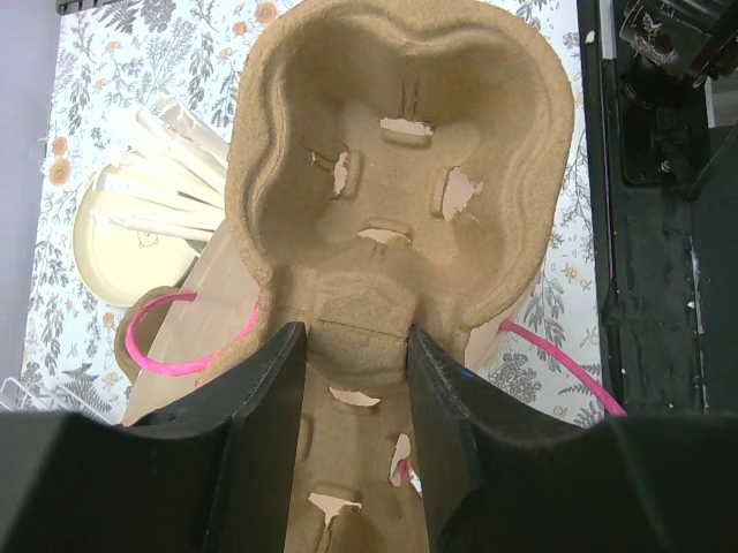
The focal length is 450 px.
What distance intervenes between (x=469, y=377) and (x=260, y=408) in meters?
0.04

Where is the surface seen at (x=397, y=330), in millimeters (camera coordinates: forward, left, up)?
(142, -12, -15)

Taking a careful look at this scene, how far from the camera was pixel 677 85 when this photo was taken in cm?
38.5

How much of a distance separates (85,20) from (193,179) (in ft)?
1.64

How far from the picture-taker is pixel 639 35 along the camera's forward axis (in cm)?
33.6

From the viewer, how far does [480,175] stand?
162 mm

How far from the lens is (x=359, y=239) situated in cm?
17.9

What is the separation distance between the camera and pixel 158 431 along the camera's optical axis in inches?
2.48

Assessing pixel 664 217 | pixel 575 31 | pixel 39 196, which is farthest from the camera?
pixel 39 196

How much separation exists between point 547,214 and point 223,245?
0.474 ft

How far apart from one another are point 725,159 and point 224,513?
1.653 ft

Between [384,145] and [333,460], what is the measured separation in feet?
0.40

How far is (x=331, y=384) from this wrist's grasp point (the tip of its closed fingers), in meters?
0.02

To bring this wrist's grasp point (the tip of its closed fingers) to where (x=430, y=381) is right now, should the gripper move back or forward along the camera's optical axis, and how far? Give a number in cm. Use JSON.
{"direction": "back", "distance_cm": 5.2}

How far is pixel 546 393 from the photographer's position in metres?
0.41

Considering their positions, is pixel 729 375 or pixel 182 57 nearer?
pixel 729 375

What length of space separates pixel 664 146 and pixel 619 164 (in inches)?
1.53

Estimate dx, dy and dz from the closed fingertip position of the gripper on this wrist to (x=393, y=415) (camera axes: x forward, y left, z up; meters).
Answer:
(0.015, -0.014, -0.031)

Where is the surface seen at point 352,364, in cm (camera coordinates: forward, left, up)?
(14.5, 0.2, -2.7)

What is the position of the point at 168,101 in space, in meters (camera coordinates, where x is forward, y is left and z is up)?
(0.306, 0.130, 0.122)

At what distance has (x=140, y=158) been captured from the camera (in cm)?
34.1

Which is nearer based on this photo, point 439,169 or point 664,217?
point 439,169

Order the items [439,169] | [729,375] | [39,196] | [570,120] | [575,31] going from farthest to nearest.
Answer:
[39,196], [575,31], [729,375], [439,169], [570,120]

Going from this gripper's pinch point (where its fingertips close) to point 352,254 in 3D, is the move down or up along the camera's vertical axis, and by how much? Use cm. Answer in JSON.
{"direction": "up", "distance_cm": 2.8}

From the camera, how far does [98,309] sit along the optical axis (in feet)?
1.89

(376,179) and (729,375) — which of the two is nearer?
(376,179)

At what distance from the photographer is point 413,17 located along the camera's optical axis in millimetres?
137
